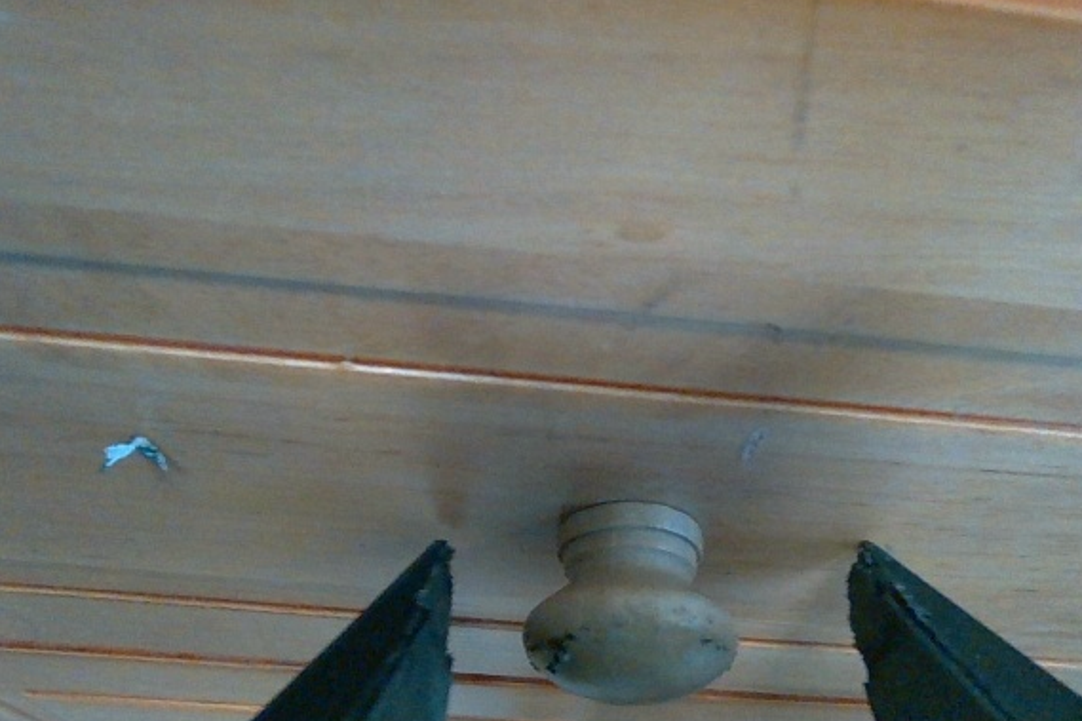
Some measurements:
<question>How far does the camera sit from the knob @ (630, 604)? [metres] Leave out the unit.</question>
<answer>0.081</answer>
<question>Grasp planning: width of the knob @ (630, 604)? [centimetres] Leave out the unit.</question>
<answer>1.9</answer>
